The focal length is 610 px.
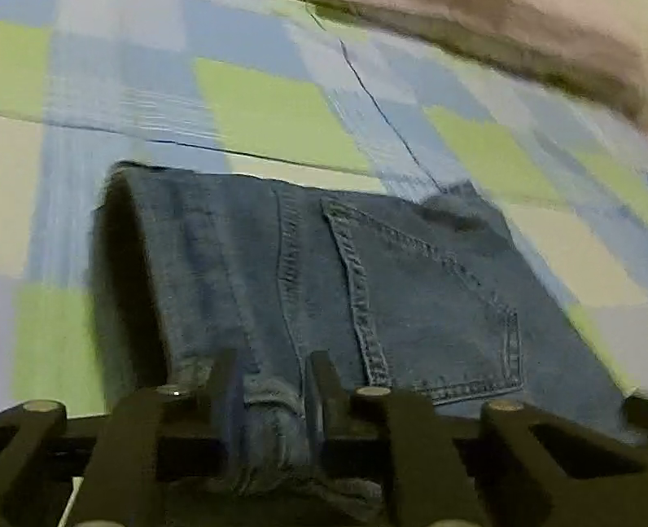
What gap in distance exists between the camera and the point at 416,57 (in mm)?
851

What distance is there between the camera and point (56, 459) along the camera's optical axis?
86 millimetres

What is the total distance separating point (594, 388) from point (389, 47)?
60.9 centimetres

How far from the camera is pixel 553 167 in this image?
0.755m

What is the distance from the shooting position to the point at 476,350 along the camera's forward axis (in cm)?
34.1

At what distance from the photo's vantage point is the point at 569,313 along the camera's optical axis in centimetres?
49.0

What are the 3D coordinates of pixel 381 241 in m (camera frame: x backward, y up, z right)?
(-0.349, 0.012, 0.033)

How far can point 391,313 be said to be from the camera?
31.6cm

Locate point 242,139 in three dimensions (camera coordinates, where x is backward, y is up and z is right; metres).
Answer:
(-0.495, 0.101, -0.067)

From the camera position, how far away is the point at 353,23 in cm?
85.1

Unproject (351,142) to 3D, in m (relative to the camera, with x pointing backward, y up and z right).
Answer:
(-0.573, 0.113, 0.026)

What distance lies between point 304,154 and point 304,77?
163 mm

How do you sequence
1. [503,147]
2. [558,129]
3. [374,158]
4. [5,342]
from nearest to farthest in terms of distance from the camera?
1. [5,342]
2. [374,158]
3. [503,147]
4. [558,129]

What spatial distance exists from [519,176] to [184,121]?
39.7 centimetres

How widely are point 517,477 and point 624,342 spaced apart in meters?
0.472

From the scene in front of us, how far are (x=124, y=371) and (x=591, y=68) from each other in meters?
1.085

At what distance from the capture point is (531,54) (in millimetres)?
1009

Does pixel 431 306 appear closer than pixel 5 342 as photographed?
No

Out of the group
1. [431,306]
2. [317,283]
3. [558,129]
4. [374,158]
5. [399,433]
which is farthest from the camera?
[558,129]

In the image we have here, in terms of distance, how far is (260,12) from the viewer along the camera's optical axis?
744 millimetres

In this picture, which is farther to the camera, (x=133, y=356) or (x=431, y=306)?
(x=431, y=306)

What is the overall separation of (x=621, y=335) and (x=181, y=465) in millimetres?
493
